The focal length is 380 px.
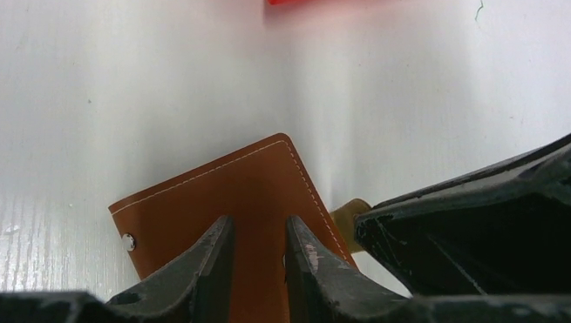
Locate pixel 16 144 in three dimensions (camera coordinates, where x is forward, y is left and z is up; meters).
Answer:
(0.136, 0.102, 0.007)

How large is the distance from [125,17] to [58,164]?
0.069 meters

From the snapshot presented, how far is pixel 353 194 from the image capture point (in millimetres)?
189

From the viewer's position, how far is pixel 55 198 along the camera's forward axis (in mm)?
137

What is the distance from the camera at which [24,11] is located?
0.145 meters

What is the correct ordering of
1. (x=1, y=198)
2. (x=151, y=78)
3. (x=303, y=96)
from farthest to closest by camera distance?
(x=303, y=96), (x=151, y=78), (x=1, y=198)

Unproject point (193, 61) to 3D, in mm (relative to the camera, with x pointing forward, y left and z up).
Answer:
(169, 42, 45)

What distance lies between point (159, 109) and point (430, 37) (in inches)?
6.46

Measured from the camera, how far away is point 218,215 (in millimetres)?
152

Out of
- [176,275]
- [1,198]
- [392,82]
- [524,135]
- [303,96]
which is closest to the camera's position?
[176,275]

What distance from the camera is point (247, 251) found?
15.4cm

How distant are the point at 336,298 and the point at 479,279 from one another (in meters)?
0.053

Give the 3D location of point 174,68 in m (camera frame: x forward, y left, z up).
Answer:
(0.165, 0.049, 0.041)

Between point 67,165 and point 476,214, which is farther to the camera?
point 67,165

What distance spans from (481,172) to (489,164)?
134 mm

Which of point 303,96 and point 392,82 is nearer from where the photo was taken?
point 303,96

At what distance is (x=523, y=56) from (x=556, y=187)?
22.8cm

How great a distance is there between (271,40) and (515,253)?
140 mm

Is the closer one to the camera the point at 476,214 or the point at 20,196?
the point at 476,214

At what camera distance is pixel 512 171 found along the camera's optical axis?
94 millimetres

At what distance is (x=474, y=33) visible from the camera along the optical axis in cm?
24.6

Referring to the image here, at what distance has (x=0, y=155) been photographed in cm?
13.3

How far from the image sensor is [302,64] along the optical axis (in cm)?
19.2
